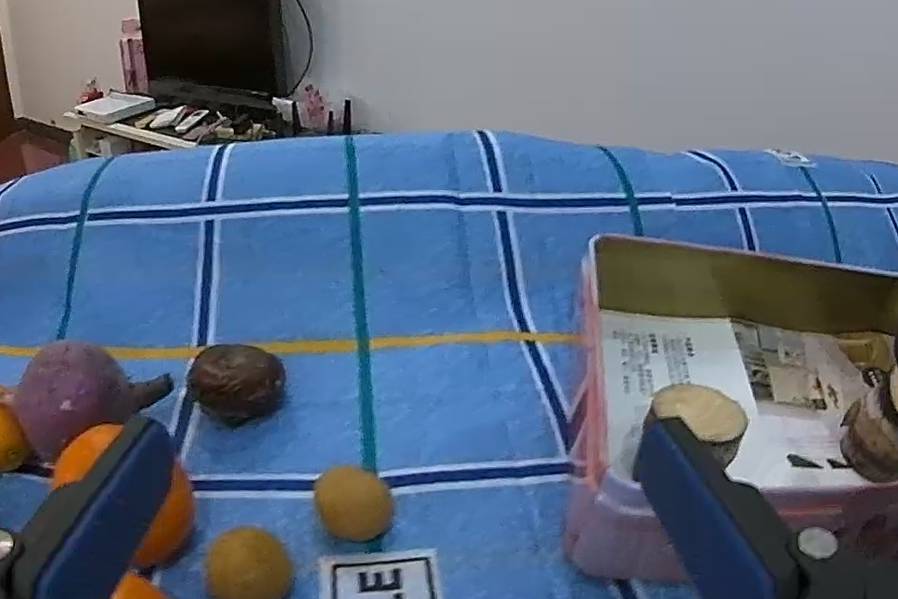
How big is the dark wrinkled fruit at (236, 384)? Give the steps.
Actual span ≈ 3.4 cm
Endpoints: (236, 343), (236, 426)
Span in the image = 426 − 343 = 83 px
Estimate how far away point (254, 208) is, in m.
0.30
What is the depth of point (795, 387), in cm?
22.3
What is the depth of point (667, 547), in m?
0.14
